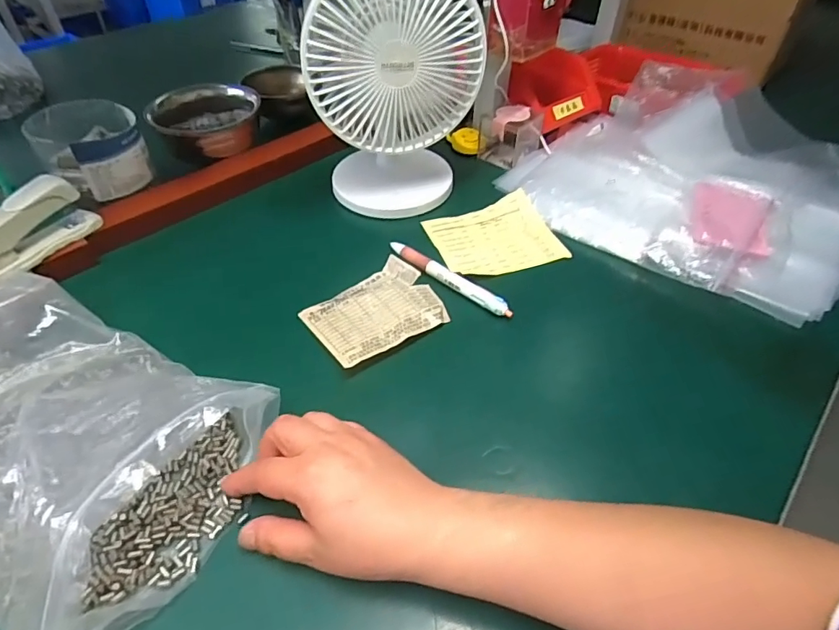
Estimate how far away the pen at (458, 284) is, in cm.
46.9
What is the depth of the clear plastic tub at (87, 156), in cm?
53.0
